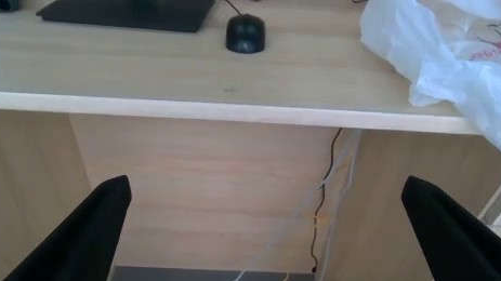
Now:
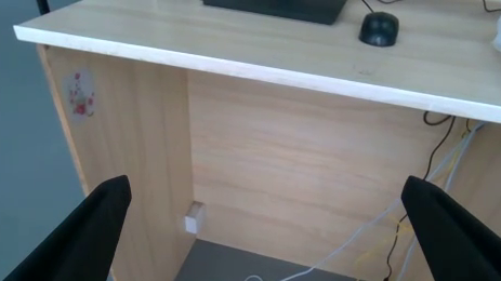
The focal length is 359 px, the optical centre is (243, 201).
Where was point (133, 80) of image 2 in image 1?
out of view
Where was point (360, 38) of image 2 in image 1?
[227, 45]
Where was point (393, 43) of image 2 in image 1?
[262, 48]
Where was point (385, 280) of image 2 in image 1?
[314, 269]
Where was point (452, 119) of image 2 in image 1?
hidden
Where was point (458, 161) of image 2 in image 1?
[356, 148]
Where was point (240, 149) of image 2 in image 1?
[141, 168]
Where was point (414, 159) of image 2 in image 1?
[317, 151]
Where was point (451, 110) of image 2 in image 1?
[327, 122]
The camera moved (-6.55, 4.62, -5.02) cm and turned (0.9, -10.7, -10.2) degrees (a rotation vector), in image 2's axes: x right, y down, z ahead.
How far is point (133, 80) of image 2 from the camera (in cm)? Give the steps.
Same point in image 1: out of view, so can't triangulate
Depth ≈ 71.0 cm
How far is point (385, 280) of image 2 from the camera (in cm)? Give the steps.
Same point in image 1: (314, 269)
Lens distortion: small
Corrected for the turn = (314, 269) rotated by (-0.9, 10.7, 10.2) degrees = (372, 297)
Parallax in y = 297 - 280 = 17 px
Pixels from centre = 297 - 201 = 96 px
Depth = (focal length × move down - pixels from centre × move ahead) / parallax = (359 × 4.62 - 96 × (-5.02)) / 17 = (1658.58 - (-481.92)) / 17 = 2140.5 / 17 = 125.9 cm
